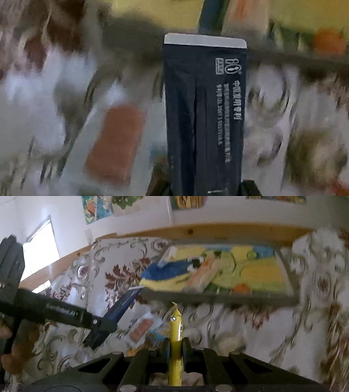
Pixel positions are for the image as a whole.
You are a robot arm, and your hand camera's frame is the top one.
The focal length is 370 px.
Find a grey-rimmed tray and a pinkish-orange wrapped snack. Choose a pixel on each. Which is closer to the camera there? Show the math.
Grey-rimmed tray: pixel (301, 54), depth: about 32.5 cm
Pinkish-orange wrapped snack: pixel (115, 147), depth: about 27.2 cm
Comparison: 27.2 < 32.5
Closer to the camera: pinkish-orange wrapped snack
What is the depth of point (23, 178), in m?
0.234
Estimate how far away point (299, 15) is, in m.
0.400
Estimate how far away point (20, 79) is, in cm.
26.6
